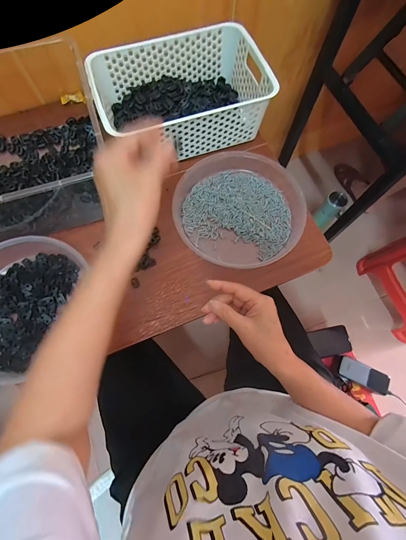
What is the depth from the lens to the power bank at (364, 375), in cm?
69.6
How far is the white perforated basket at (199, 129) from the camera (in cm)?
52.0
